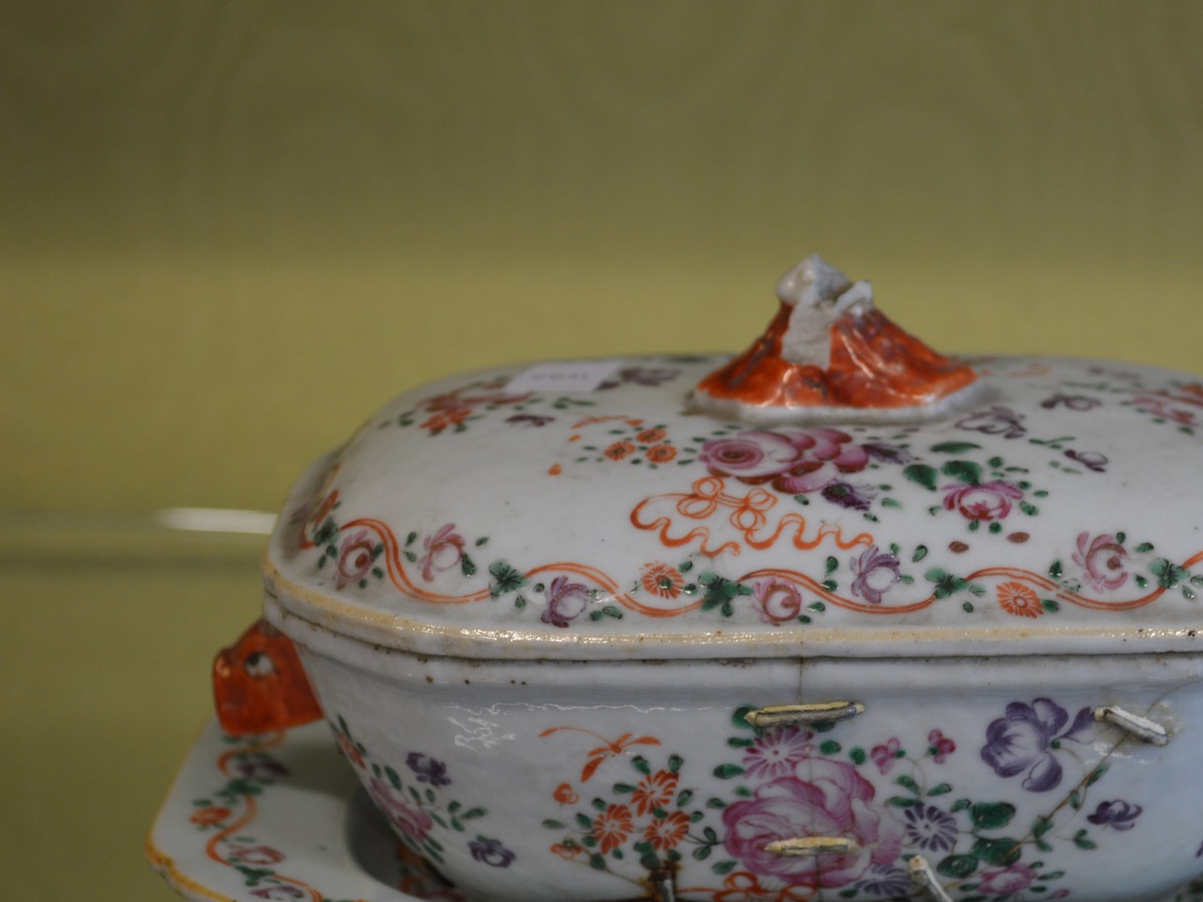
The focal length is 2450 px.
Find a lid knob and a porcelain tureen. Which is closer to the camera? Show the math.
Lid knob: at (835, 358), depth: about 41.5 cm
Porcelain tureen: at (813, 626), depth: about 37.0 cm
Comparison: 37.0 < 41.5
Closer to the camera: porcelain tureen
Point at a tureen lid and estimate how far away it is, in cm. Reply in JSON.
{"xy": [830, 503], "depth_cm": 38.3}
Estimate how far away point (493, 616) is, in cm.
37.4
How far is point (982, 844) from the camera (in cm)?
39.2
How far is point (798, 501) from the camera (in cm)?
38.3
